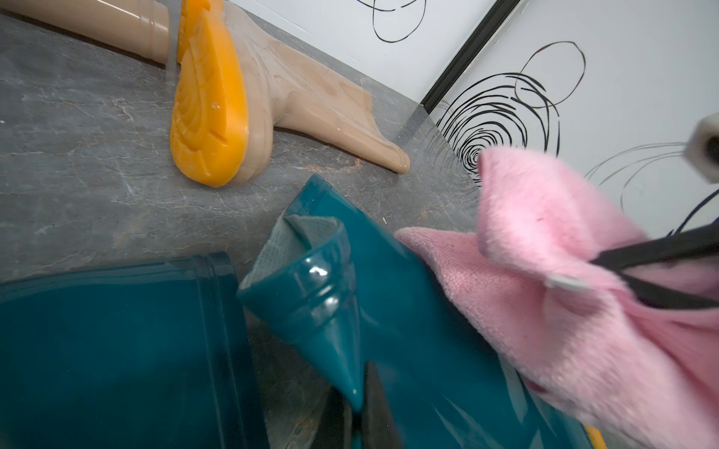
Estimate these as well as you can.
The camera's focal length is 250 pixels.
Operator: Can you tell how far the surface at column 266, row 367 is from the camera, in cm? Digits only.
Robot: 14.5
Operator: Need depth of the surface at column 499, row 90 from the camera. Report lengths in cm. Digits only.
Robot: 58.2
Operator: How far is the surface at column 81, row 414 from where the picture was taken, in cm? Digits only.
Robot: 8.9
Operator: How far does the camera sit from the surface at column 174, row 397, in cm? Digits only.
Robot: 10.3
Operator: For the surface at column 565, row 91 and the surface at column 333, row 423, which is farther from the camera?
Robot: surface at column 565, row 91
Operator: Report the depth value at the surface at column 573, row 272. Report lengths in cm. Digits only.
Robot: 13.1
